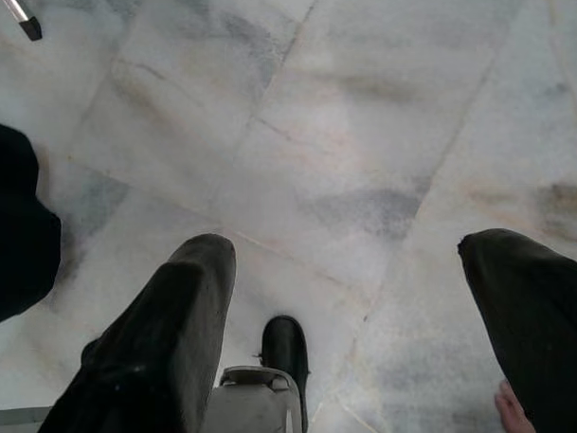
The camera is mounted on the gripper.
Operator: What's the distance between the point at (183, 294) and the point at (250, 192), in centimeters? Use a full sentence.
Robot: A straight line from the point at (183, 294) to the point at (250, 192) would be 56.6 cm long.
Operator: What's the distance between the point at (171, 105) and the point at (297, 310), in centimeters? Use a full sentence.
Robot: A straight line from the point at (171, 105) to the point at (297, 310) would be 39.5 cm long.
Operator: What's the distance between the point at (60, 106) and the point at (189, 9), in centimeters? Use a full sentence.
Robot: A straight line from the point at (60, 106) to the point at (189, 9) would be 26.9 cm long.
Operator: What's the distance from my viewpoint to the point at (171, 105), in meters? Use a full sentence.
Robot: The depth of the point at (171, 105) is 0.632 m.
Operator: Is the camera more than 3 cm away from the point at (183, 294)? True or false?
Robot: True
